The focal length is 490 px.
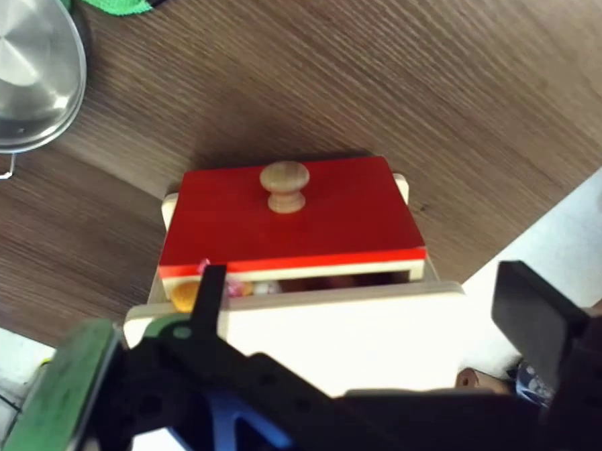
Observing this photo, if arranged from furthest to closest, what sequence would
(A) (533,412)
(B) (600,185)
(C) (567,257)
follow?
(C) (567,257) > (B) (600,185) > (A) (533,412)

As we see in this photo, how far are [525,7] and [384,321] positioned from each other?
0.178 metres

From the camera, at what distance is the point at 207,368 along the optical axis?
0.097m

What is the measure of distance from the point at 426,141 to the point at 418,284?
11.9cm

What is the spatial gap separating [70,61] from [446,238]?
0.249 m

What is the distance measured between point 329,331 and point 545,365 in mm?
82

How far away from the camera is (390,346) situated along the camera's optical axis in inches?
8.04

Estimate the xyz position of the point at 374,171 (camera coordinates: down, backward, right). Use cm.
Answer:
(-2.9, -26.3, 3.9)

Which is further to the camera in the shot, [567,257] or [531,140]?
[567,257]

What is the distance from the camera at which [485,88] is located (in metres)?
0.276

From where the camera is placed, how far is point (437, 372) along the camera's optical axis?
0.700ft

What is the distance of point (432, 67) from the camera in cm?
26.8

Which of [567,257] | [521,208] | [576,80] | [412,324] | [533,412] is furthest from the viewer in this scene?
[567,257]

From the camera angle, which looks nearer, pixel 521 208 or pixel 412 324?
pixel 412 324

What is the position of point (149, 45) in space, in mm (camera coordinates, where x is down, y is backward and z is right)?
(-94, -254, -79)

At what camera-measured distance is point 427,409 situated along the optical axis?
9.2 centimetres

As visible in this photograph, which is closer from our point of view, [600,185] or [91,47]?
[91,47]

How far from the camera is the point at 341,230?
21.6 centimetres

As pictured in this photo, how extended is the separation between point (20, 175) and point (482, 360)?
4.643 feet

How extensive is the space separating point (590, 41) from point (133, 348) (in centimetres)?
27.4

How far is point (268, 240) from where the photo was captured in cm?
21.2

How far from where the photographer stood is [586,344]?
0.108 metres

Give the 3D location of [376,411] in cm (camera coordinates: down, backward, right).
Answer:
(3.4, -9.0, 1.4)
